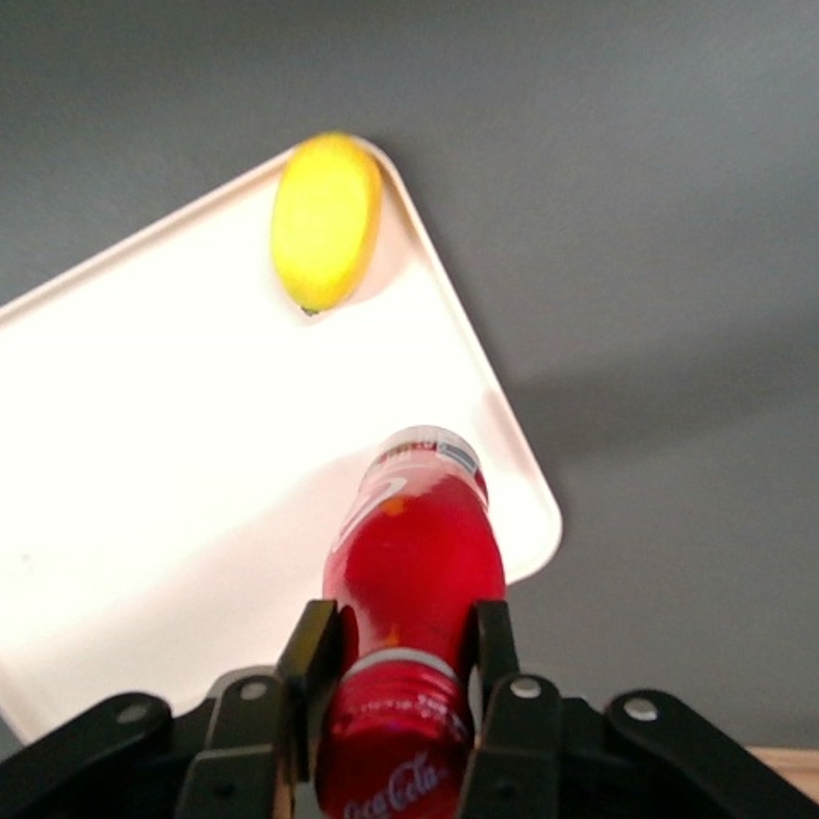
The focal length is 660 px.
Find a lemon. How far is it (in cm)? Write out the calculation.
Position in the image: (325, 222)
Edge pixels: (309, 312), (341, 134)
Size in pixels = √((341 - 309)² + (312 - 134)²) = 181 px
Real size ≈ 8.2 cm
Distance = focal length × real size / size in pixels = 660 × 8.2 / 181 = 29.9 cm
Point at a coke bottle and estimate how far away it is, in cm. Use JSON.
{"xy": [410, 589], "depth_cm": 14.4}
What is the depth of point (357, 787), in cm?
10.9
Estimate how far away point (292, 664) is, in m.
0.120
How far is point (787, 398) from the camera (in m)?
0.359
